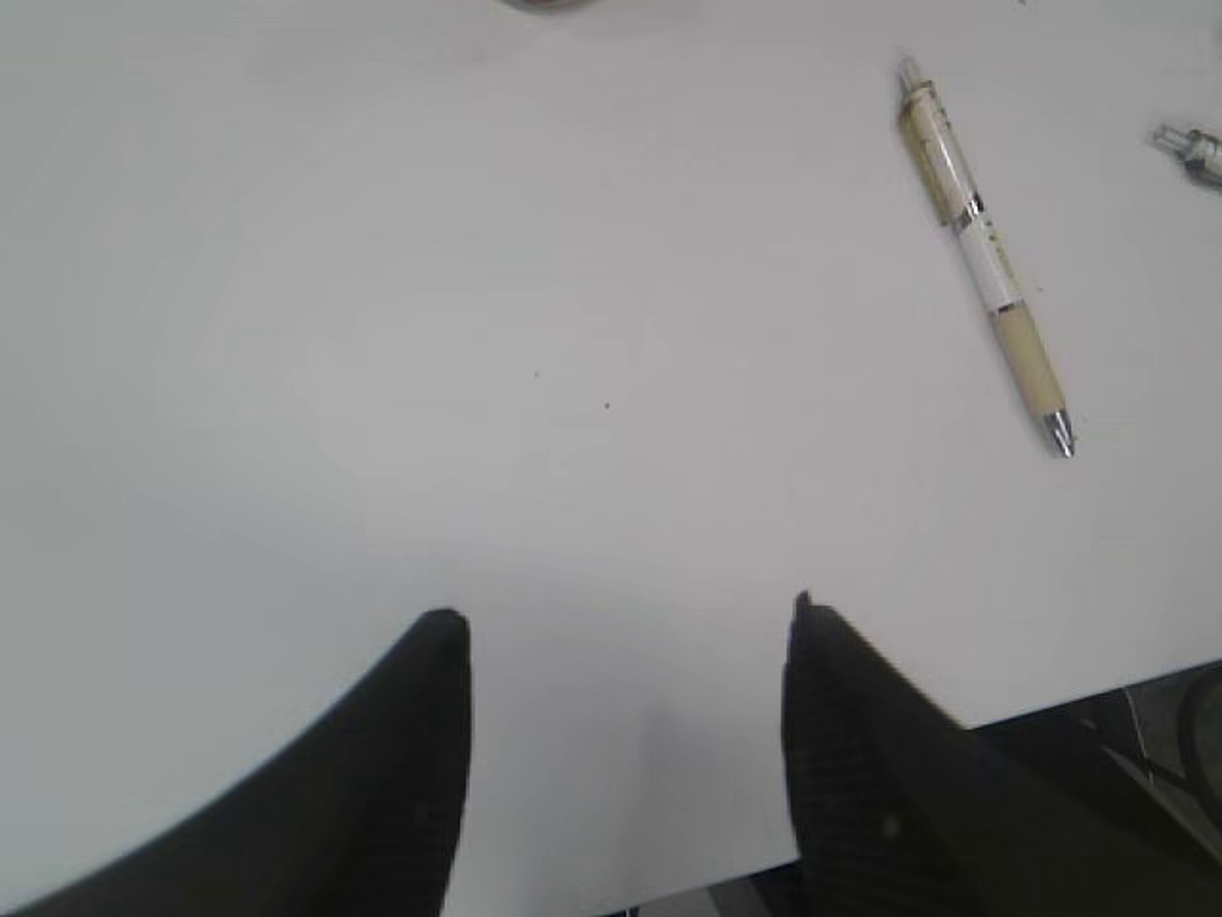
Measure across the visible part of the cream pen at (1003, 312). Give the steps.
Real size ≈ 14.8 cm
Edge pixels: (899, 68), (1066, 458)
Size in the image = √((1066 − 899)² + (458 − 68)²) = 424 px
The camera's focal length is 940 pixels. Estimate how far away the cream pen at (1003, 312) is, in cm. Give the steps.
Distance from the camera = focal length × real size / size in the image = 940 × 14.8 / 424 = 32.8 cm
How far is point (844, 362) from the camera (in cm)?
32.4
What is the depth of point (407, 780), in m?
0.09
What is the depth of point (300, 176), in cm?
31.7
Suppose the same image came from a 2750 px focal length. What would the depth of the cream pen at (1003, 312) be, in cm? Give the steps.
Distance from the camera = focal length × real size / size in the image = 2750 × 14.8 / 424 = 96.0 cm
